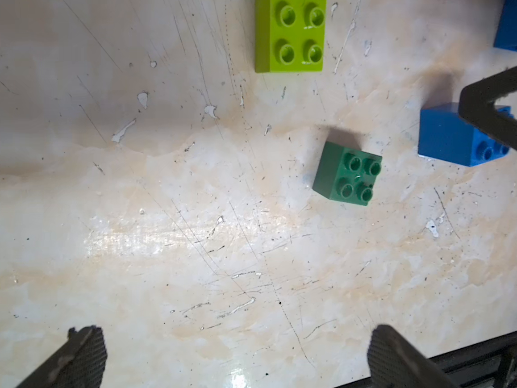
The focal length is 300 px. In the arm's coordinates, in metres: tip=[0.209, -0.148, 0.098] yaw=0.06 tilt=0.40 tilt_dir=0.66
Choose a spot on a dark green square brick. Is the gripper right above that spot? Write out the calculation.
Dark green square brick: pixel (350, 168)
Going straight down, the gripper lands at: (183, 229)
Gap right in the image ≈ 0.097 m
Gap up in the image ≈ 0.032 m
Image right, in the arm's axes = (cos(yaw), sin(yaw)) = (cos(0.06), sin(0.06)) = (0.998, 0.060)
Image up, in the arm's axes = (-sin(yaw), cos(yaw)) = (-0.060, 0.998)
Move = gap right · image right + gap up · image up = 0.097 · (0.998, 0.060) + 0.032 · (-0.060, 0.998) = (0.095, 0.038) m
Target = tip + move = (0.209, -0.148) + (0.095, 0.038) = (0.304, -0.110) m
Distance to move = √(0.095² + 0.038²) = 0.102 m
Lined up (within 0.02 m)? 0.102 ≥ 0.02, so no
